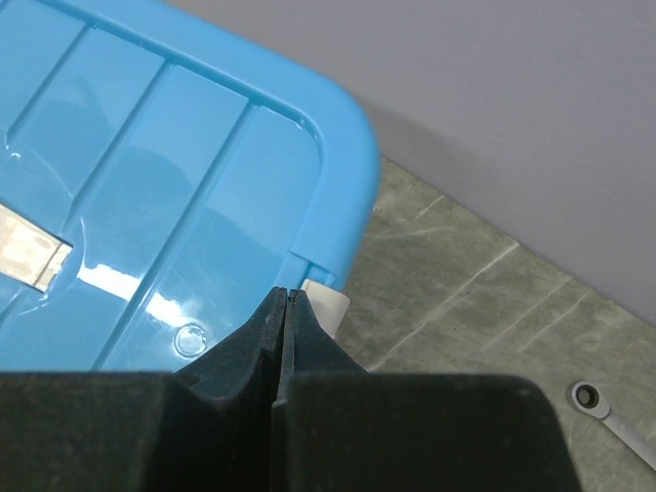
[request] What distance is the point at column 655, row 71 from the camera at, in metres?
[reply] Approximately 0.193 m.
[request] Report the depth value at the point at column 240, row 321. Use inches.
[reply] Maybe 6.3 in.
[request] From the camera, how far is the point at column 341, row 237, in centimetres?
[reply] The depth is 16.4 cm.
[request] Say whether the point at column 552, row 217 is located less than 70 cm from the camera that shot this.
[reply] Yes.
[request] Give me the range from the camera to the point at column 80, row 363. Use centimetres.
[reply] Maybe 15.5 cm.
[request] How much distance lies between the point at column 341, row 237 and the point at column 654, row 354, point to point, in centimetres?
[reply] ~30.5 cm
